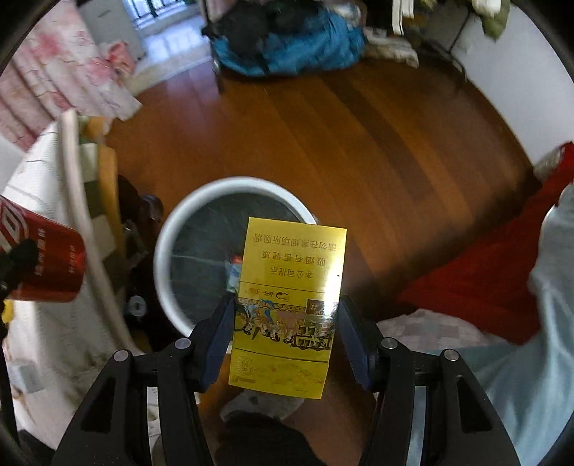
Depth-wise, the point at (x=421, y=201) exceeds the point at (x=420, y=289) by 217mm.
Going straight from the point at (x=429, y=116) to the point at (x=210, y=419) covers 1384mm.
A straight line from the point at (x=346, y=428) to the point at (x=287, y=326) would be 649mm long.
When the point at (x=429, y=116) and the point at (x=210, y=419) are compared by distance to the camera, the closer is the point at (x=210, y=419).
